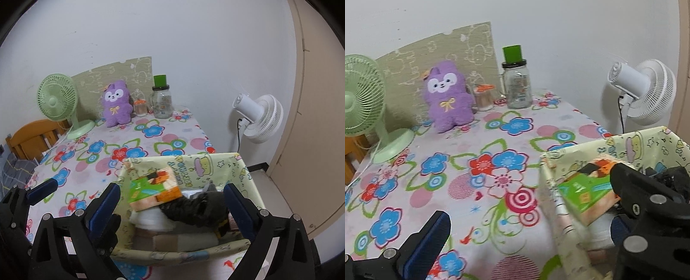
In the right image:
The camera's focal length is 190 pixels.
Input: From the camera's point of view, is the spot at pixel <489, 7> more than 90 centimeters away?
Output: no
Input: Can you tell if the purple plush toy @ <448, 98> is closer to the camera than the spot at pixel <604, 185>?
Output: no
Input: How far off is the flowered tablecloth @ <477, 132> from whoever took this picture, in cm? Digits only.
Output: 49.4
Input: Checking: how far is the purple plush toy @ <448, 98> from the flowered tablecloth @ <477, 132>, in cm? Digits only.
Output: 13.7
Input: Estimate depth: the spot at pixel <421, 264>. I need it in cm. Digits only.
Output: 6.8
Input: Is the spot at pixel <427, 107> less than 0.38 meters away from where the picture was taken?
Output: no
